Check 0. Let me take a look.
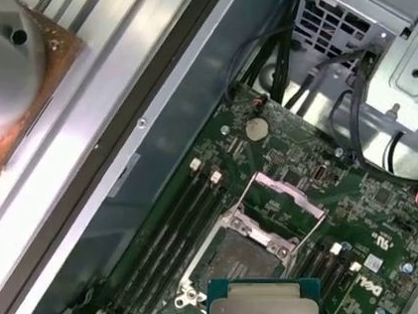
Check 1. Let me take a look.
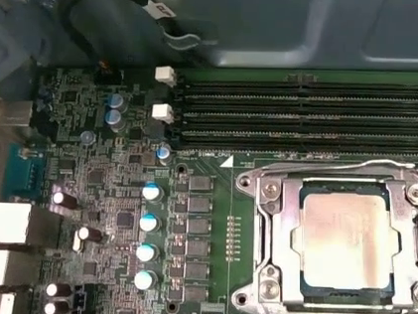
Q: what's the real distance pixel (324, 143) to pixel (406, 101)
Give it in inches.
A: Approx. 1.9 inches.
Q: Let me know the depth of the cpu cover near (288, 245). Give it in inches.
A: Approx. 6.9 inches.
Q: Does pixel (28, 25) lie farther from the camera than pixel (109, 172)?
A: No.
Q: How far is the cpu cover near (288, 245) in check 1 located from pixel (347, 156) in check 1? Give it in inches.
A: Approx. 2.1 inches.
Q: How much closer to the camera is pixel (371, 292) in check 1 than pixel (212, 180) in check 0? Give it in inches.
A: 6.2 inches.
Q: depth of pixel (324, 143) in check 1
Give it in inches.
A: Approx. 7.6 inches.
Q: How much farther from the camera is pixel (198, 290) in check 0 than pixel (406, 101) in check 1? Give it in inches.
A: 5.2 inches.
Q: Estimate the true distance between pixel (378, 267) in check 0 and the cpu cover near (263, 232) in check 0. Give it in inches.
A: Approx. 4.1 inches.
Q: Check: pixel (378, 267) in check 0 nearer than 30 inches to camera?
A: Yes.
